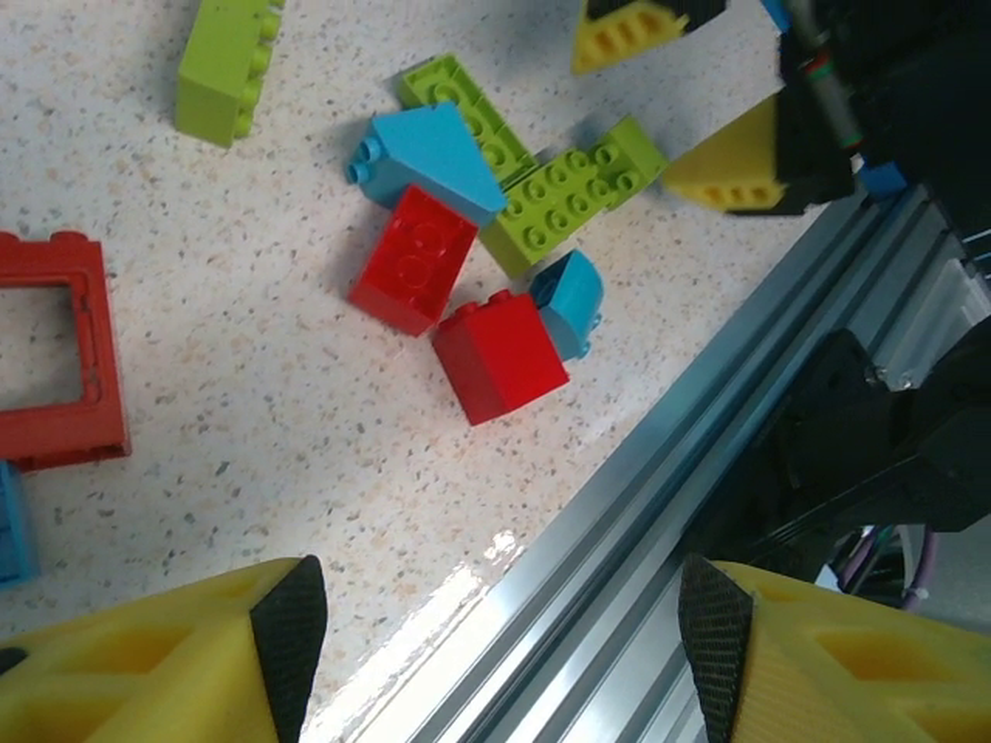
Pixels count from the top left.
Operator: Suppose the image is rotated 180 degrees. Which of the green brick at pixel [627, 161] or the green lego at pixel [228, 47] would end up nearer the bottom edge?
Robot: the green lego
Operator: If the image were wrongly displayed as its mirror image, which way would one look from the green brick at pixel [627, 161] to find the green lego at pixel [228, 47], left or right?
Robot: right
Operator: If we want the green lego at pixel [228, 47] and the green brick at pixel [627, 161] less likely to touch, which way should the green lego at pixel [228, 47] be nudged sideways in the picture, left or right?
Robot: left
Operator: With y growing downward, would a filter keeping objects whose y is smaller than the y of the green lego at pixel [228, 47] keep the green brick at pixel [627, 161]?
Robot: no
